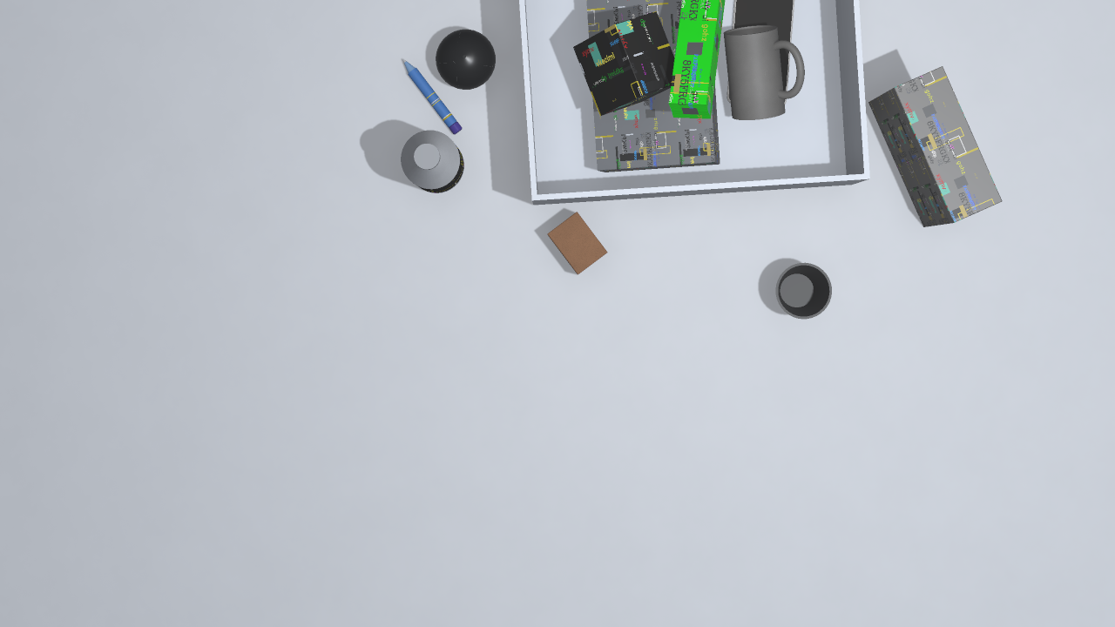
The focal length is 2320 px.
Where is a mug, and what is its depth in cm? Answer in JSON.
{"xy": [759, 71], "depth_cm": 282.9}
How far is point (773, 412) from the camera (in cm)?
291.8
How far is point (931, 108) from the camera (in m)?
2.688
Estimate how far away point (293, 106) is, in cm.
291.3
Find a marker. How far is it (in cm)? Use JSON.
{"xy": [433, 98], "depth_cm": 289.9}
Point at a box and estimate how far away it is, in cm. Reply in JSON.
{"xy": [626, 63], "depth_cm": 273.0}
